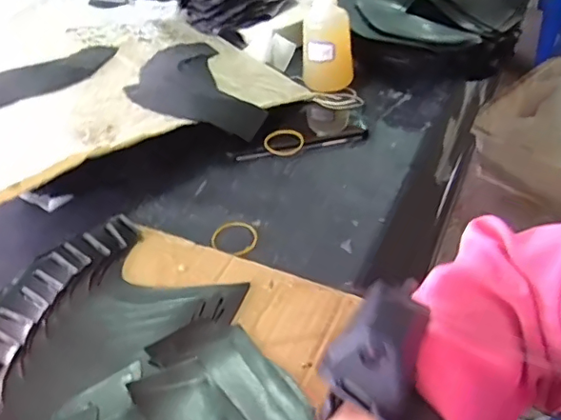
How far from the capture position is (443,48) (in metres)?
0.66

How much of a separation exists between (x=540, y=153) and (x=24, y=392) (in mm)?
1352

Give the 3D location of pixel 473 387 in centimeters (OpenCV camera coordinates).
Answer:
(9.9, 9.1, 28.8)

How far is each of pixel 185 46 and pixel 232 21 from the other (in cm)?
8.9

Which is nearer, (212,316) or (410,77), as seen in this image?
(212,316)

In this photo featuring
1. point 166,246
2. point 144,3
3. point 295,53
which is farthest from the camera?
point 144,3

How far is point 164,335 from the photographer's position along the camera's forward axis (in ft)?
1.40

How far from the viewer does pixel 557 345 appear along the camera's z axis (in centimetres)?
29.5

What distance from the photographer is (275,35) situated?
752 mm

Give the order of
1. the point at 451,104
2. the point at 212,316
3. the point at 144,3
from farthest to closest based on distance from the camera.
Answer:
the point at 144,3
the point at 451,104
the point at 212,316

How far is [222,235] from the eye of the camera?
520 mm

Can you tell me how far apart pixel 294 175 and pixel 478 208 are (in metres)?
1.08

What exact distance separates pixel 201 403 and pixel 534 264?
9.38 inches

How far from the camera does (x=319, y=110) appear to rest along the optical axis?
0.72 metres

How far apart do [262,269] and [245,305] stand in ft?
0.14

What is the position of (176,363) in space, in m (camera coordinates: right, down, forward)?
(-0.079, 0.116, 0.410)

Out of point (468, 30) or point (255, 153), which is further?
point (468, 30)

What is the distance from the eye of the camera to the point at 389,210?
53.7 centimetres

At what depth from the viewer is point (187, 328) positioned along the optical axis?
0.43 m

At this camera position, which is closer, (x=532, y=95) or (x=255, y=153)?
(x=255, y=153)

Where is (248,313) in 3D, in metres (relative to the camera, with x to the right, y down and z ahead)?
(-0.027, 0.085, 0.448)

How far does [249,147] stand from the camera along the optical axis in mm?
605

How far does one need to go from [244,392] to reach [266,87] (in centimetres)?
40.9
